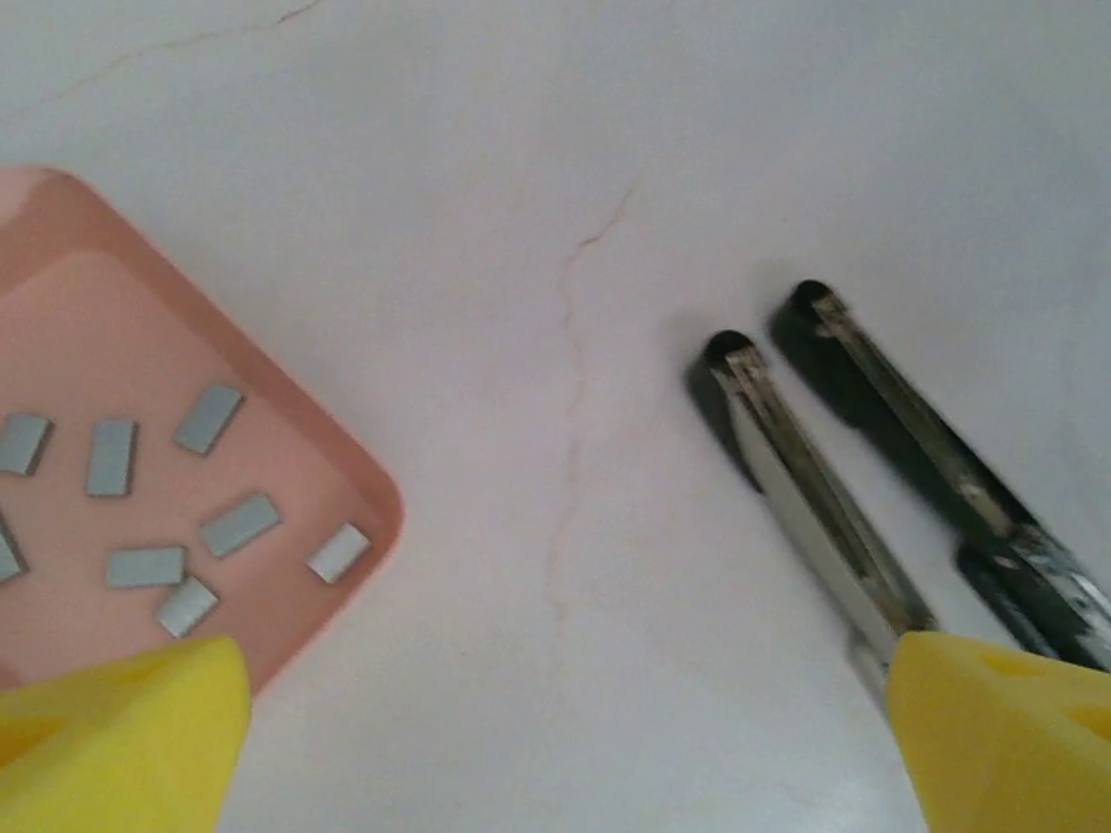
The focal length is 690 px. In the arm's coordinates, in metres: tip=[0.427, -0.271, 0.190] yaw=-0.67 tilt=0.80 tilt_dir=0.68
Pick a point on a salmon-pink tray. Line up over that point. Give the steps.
Salmon-pink tray: pixel (374, 504)
Spot straight below the gripper: (465, 656)
Offset right in the picture ≈ -0.036 m
Offset up in the picture ≈ 0.054 m
Picture right, in the arm's axes = (cos(yaw), sin(yaw)) = (cos(-0.67), sin(-0.67)) = (0.784, -0.621)
Picture up, in the arm's axes = (-sin(yaw), cos(yaw)) = (0.621, 0.784)
Move = offset right × picture right + offset up × picture up = -0.036 × (0.784, -0.621) + 0.054 × (0.621, 0.784) = (0.005, 0.065) m
New position = tip + move = (0.427, -0.271) + (0.005, 0.065) = (0.432, -0.206) m
Length of the move = √(0.005² + 0.065²) = 0.065 m
Lined up to begin with (within 0.02 m)? 0.065 ≥ 0.02, so no
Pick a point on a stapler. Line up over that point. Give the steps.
Stapler: pixel (816, 504)
Spot straight below the gripper: (465, 656)
Offset right in the picture ≈ 0.133 m
Offset up in the picture ≈ 0.056 m
Picture right, in the arm's axes = (cos(yaw), sin(yaw)) = (cos(-0.67), sin(-0.67)) = (0.784, -0.621)
Picture up, in the arm's axes = (-sin(yaw), cos(yaw)) = (0.621, 0.784)
Move = offset right × picture right + offset up × picture up = 0.133 × (0.784, -0.621) + 0.056 × (0.621, 0.784) = (0.139, -0.039) m
New position = tip + move = (0.427, -0.271) + (0.139, -0.039) = (0.566, -0.310) m
Length of the move = √(0.139² + (-0.039)²) = 0.144 m
Lined up to begin with (within 0.02 m)? 0.144 ≥ 0.02, so no
